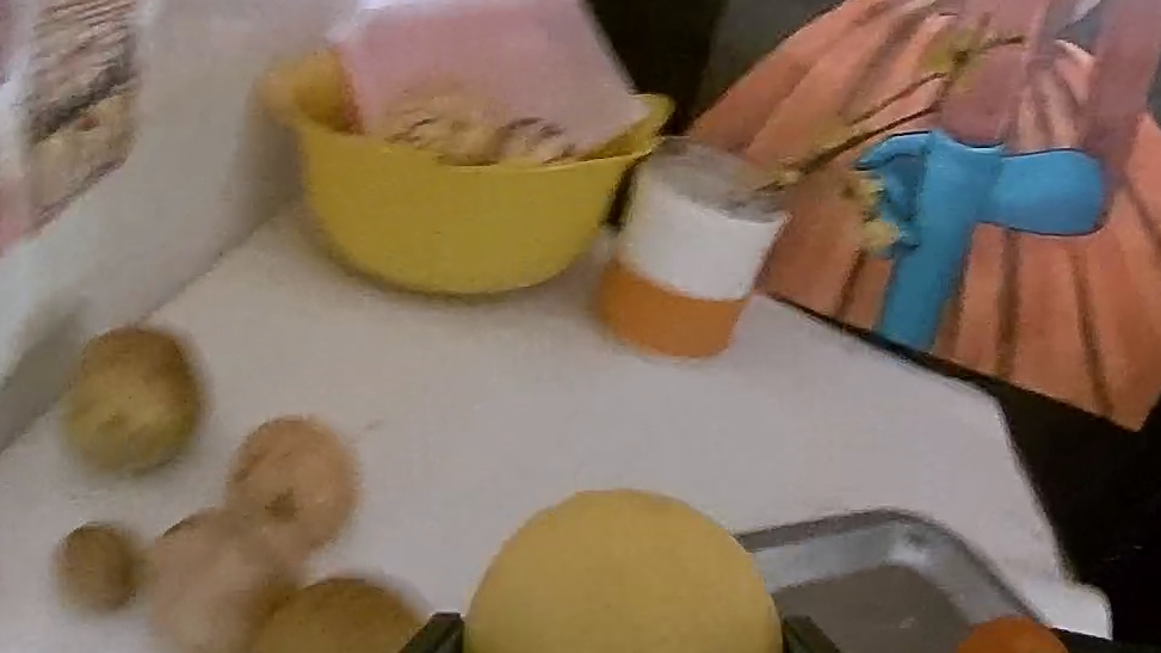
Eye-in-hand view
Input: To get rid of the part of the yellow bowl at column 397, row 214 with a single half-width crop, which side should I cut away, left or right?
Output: Left.
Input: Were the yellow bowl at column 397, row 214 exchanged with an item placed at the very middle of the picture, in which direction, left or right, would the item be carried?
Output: Left.
